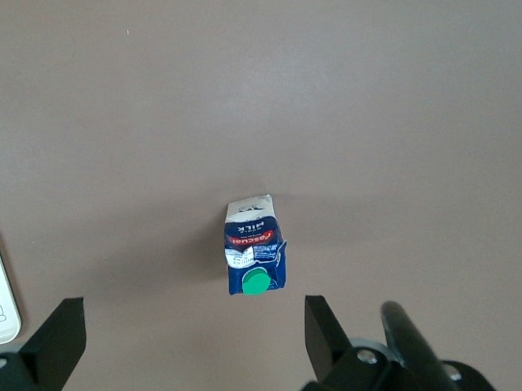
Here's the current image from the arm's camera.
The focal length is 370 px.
What's the distance from my viewpoint to the green cap @ (257, 280) (cm)? Format: JSON
Answer:
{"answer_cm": 43.7}
How far do I shift left or right to line up with the green cap @ (257, 280) (cm)? Format: JSON Positive means right.
Answer:
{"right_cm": 5.8}
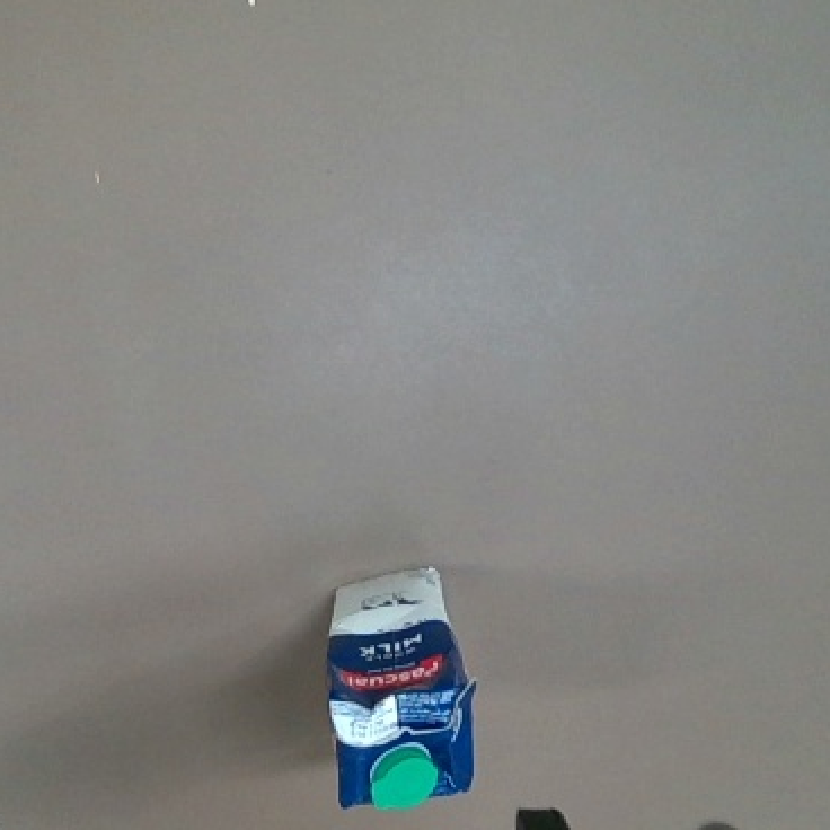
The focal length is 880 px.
What's the distance from my viewpoint to the green cap @ (404, 774) (cm)? Format: JSON
Answer:
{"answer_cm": 42.9}
How far do I shift left or right to line up with the green cap @ (404, 774) (cm)? Format: JSON Positive means right.
Answer:
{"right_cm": 5.7}
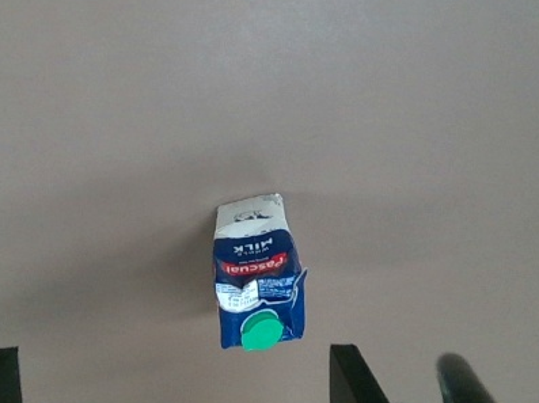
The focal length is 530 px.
What's the distance from my viewpoint to the green cap @ (262, 330) (cm)? Format: JSON
Answer:
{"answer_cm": 41.2}
How far do I shift left or right to line up with the green cap @ (262, 330) (cm)? Format: JSON Positive means right.
Answer:
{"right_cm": 5.5}
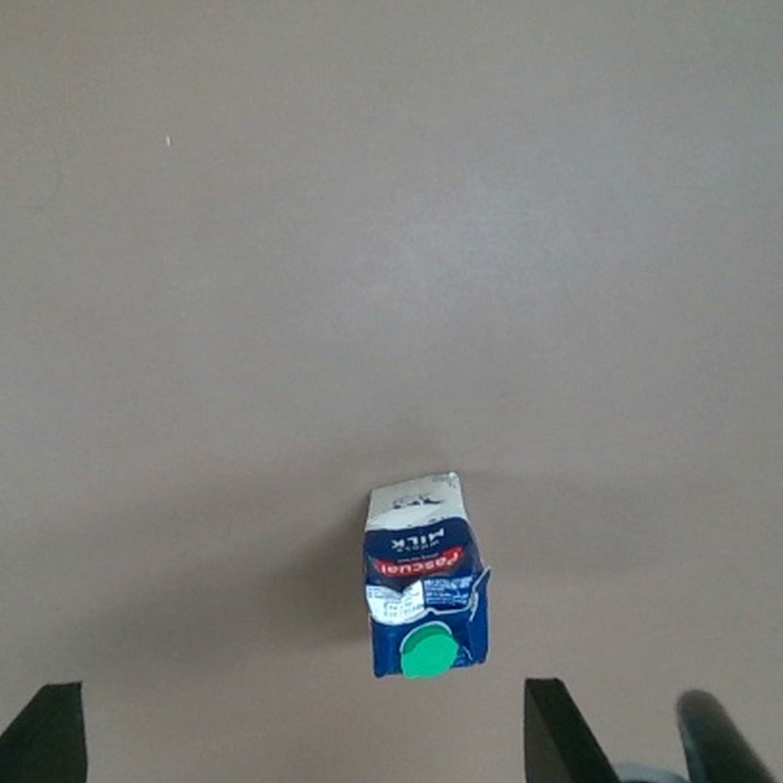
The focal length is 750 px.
What's the distance from my viewpoint to the green cap @ (429, 648) (cm)? Format: JSON
Answer:
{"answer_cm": 43.0}
How far do I shift left or right to line up with the green cap @ (429, 648) (cm)? Format: JSON Count right as positive.
Answer:
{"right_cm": 5.7}
